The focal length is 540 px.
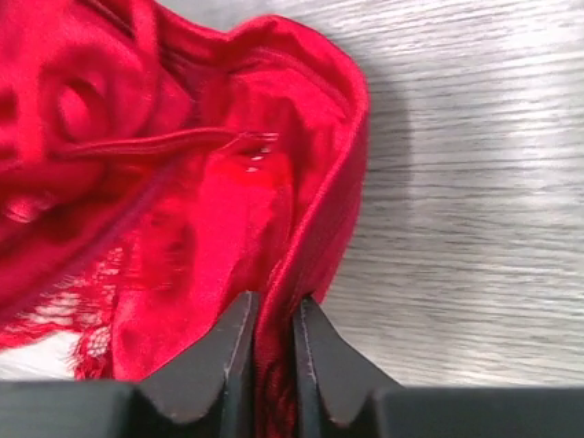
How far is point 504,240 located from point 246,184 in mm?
84

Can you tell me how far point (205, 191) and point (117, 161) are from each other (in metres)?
0.031

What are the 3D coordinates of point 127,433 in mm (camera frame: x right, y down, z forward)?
(-12, 16, 39)

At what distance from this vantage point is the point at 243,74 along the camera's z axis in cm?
18.5

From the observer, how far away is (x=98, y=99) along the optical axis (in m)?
0.180

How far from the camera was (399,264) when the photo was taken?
0.185m

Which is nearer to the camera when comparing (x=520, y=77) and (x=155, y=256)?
(x=520, y=77)

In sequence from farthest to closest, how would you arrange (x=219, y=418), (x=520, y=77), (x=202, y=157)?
(x=202, y=157)
(x=520, y=77)
(x=219, y=418)

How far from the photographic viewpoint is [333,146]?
0.169 meters

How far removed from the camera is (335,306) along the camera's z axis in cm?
19.9

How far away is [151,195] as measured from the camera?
0.188 meters

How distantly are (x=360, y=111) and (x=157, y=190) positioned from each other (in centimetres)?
7.6

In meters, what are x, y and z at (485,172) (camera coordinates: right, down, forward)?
(0.060, -0.014, 0.168)

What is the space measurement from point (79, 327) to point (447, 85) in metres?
0.153

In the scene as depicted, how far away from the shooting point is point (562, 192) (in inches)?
6.23

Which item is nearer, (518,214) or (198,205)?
(518,214)

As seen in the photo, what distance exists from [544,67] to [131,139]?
0.425 ft

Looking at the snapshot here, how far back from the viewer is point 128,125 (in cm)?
18.1

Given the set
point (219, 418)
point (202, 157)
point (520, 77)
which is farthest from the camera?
point (202, 157)

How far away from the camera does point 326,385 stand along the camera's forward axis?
83mm

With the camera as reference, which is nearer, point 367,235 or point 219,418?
point 219,418

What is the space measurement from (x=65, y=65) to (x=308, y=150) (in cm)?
8.5

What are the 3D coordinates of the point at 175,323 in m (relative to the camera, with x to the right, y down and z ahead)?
(-0.040, 0.036, 0.181)
